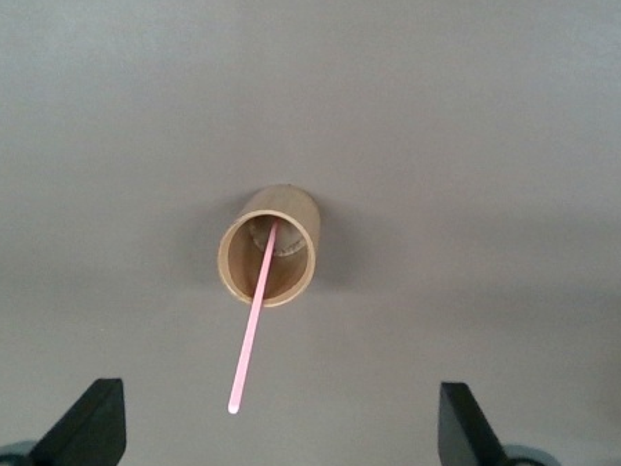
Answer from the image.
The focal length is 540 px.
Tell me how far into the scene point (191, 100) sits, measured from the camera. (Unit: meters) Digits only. 0.527
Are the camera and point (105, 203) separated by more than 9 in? Yes.
